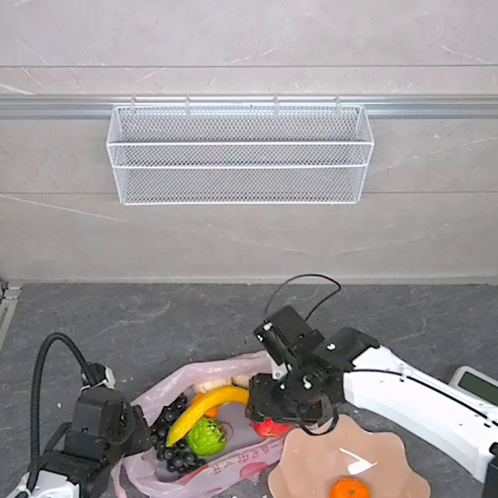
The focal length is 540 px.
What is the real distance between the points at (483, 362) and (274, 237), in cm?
50.3
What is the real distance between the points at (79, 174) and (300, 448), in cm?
66.2
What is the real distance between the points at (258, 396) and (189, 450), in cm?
22.1
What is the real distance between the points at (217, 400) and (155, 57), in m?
0.581
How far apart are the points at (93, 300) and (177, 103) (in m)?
0.486
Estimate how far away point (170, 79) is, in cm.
91.2
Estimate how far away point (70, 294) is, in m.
1.218
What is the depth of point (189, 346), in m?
1.116
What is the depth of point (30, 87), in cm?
92.1
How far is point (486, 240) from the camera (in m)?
1.193
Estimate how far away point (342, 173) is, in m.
1.009
